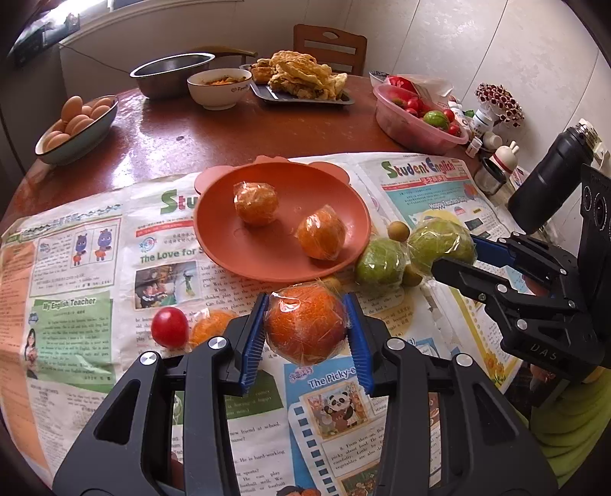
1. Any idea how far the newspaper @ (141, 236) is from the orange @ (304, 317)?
18.3 centimetres
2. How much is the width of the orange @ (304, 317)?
3.6 centimetres
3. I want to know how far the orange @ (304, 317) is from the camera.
9.4 centimetres
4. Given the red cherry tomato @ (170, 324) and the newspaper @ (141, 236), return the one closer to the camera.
The red cherry tomato
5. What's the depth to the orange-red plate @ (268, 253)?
20.1 centimetres
